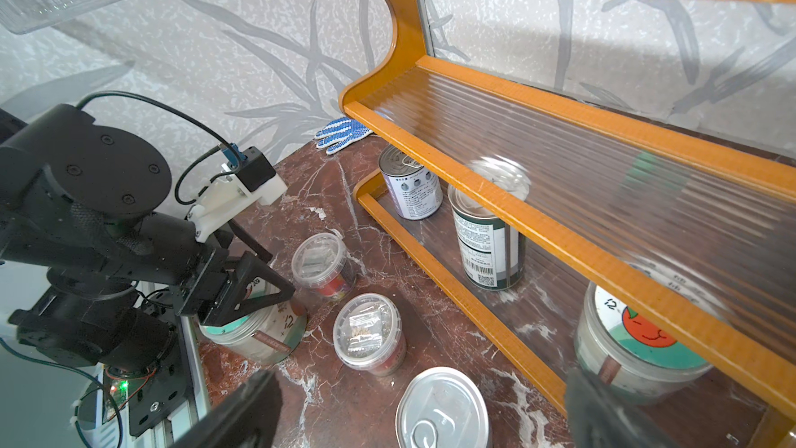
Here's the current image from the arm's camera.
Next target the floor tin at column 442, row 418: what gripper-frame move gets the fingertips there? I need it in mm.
right by 16 mm, down by 164 mm and forward by 89 mm
